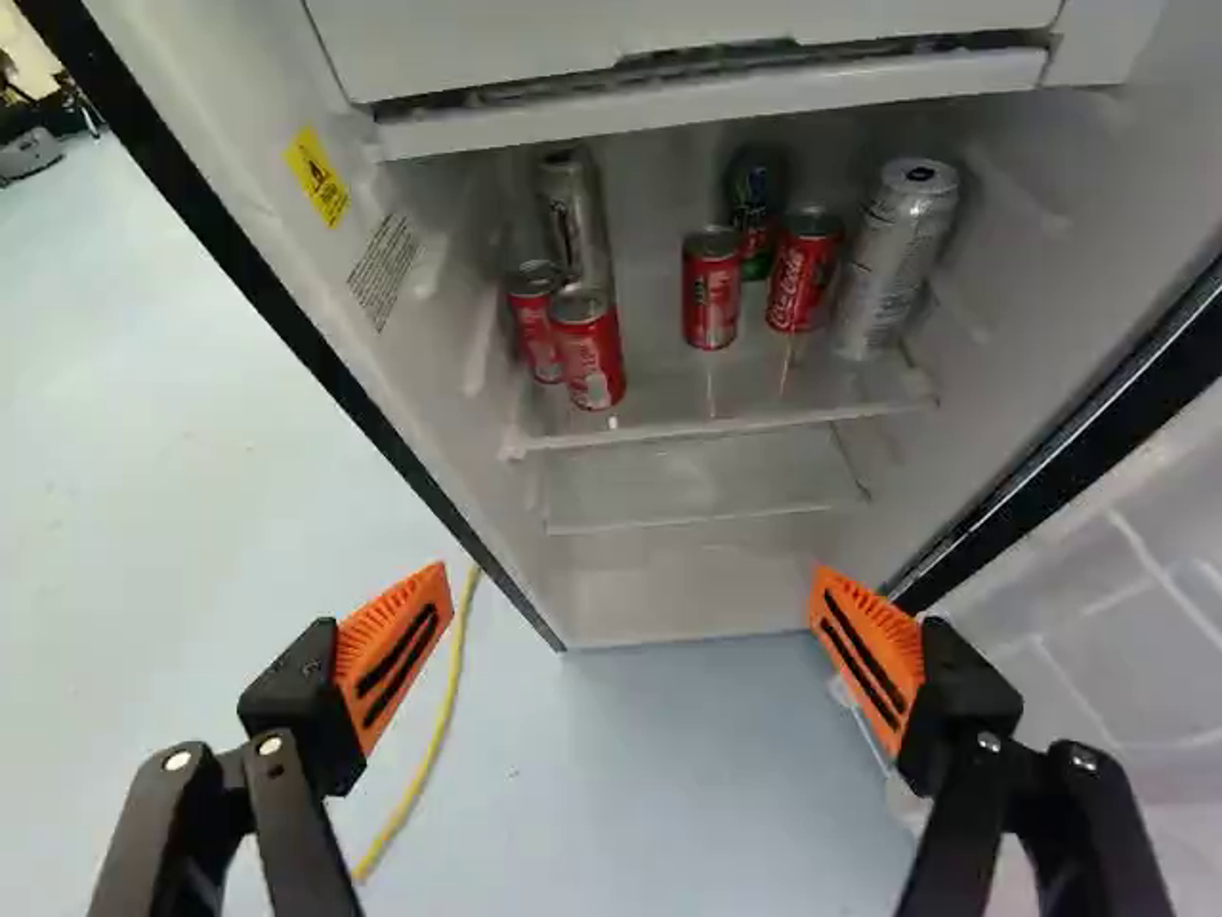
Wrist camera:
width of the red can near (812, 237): 5.1 cm
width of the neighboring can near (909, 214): 6.1 cm
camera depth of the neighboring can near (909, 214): 33.0 cm
